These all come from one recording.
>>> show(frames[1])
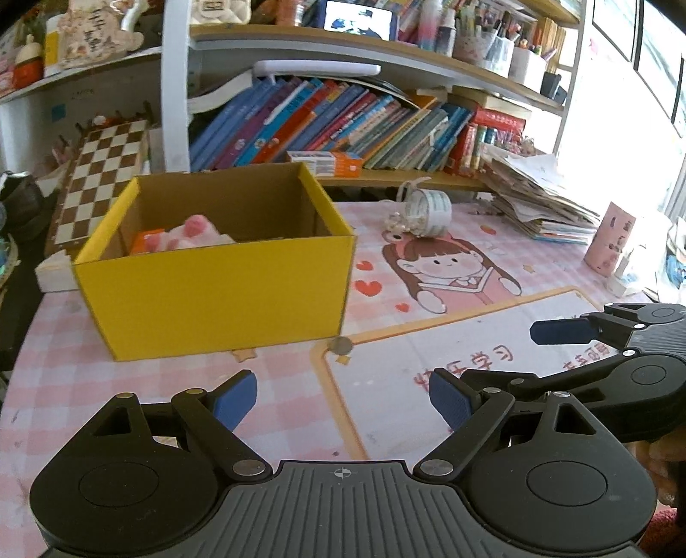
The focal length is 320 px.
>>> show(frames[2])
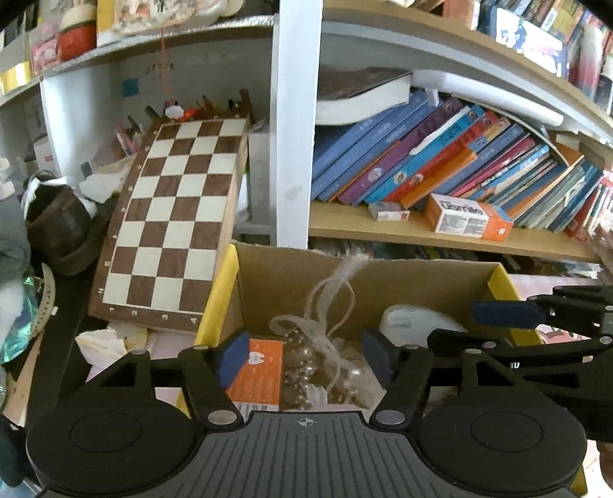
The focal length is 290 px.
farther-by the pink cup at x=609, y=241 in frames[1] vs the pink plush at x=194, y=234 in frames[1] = 25.6 centimetres
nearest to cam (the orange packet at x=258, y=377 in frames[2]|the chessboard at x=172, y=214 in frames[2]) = The orange packet
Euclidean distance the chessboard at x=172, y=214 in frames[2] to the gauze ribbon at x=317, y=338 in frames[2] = 19.9 centimetres
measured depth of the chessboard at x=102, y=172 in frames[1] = 38.3 centimetres
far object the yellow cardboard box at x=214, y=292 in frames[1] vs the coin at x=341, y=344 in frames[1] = The coin
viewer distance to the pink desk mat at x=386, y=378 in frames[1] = 30.1 centimetres
